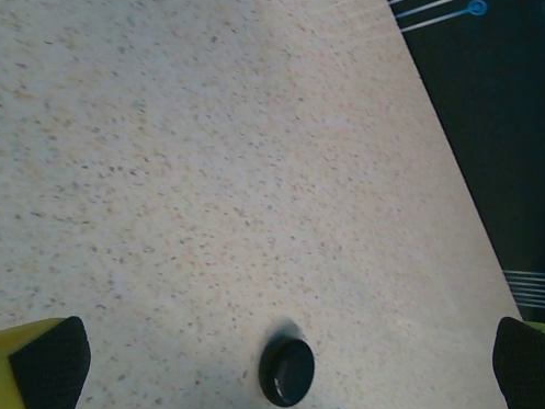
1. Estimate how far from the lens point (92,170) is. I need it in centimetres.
22.9 centimetres
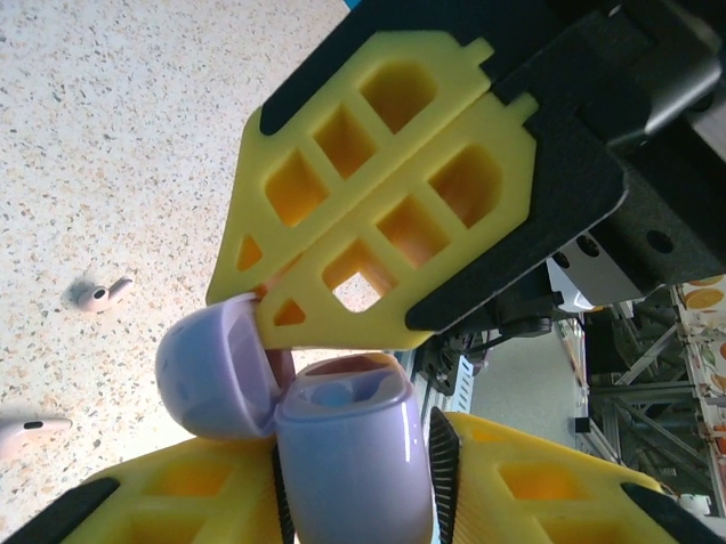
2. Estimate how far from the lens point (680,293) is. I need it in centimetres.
315.2 centimetres
